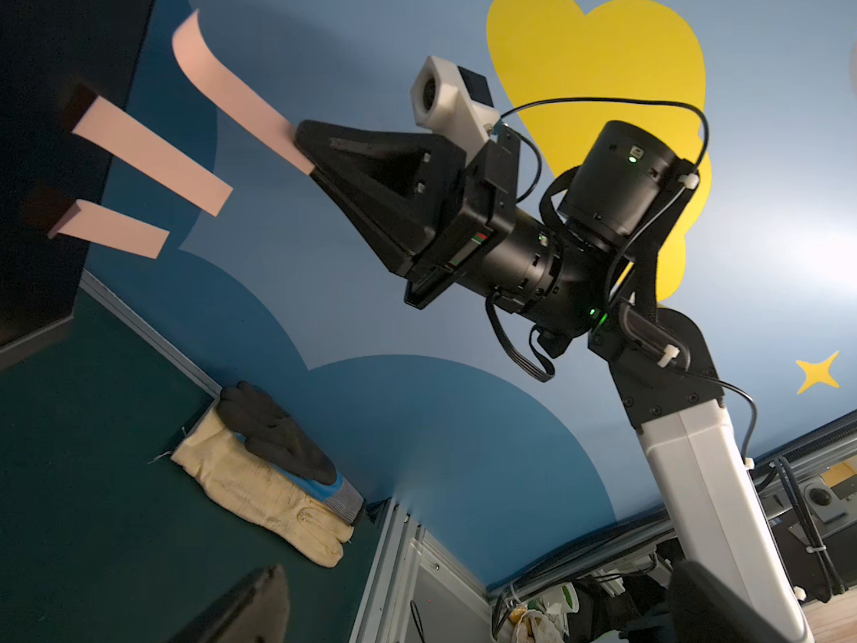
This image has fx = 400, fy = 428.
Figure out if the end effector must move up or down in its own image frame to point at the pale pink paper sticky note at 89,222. Up.
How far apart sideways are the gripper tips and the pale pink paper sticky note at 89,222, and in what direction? 7.8 in left.
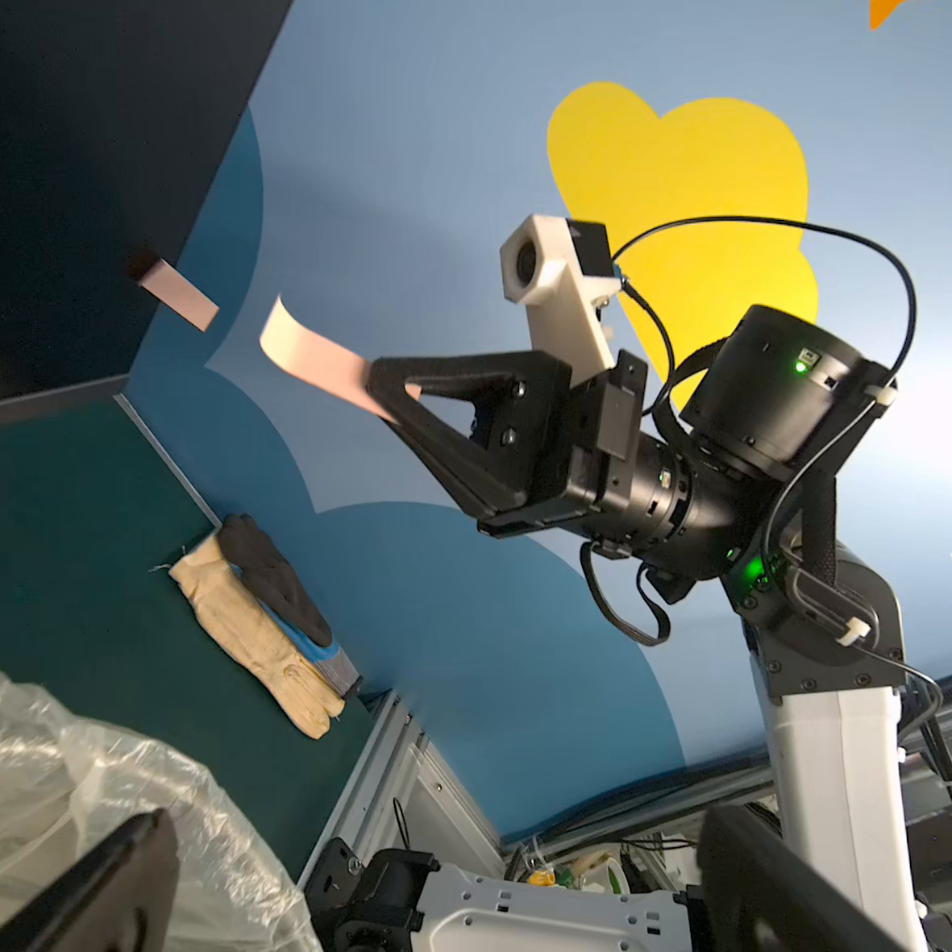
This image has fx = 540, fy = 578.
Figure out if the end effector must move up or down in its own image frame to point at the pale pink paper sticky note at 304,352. Up.
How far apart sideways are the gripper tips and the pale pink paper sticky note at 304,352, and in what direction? 2.2 in left.
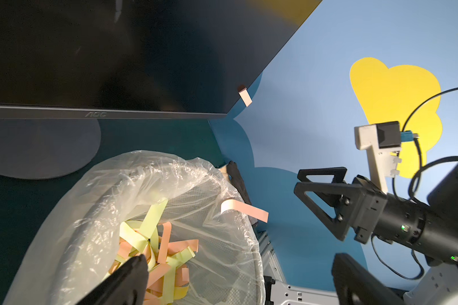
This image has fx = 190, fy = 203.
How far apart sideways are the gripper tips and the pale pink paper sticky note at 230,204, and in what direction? 0.6 in left.
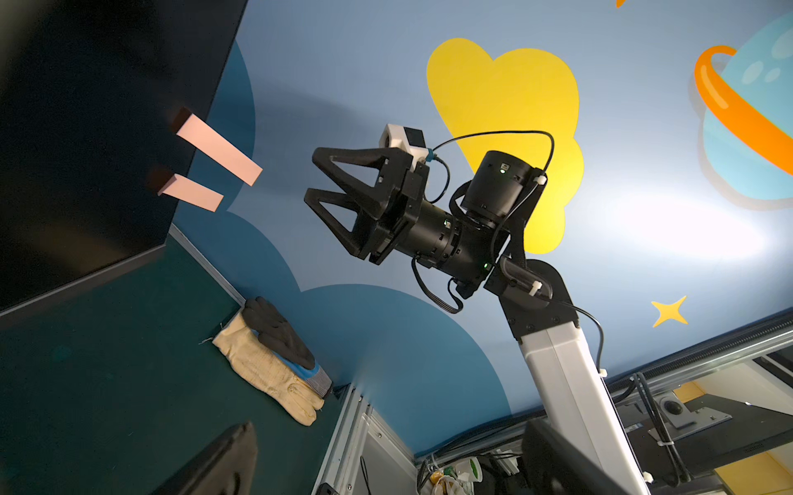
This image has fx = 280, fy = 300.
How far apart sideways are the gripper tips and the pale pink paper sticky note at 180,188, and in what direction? 7.0 in left.
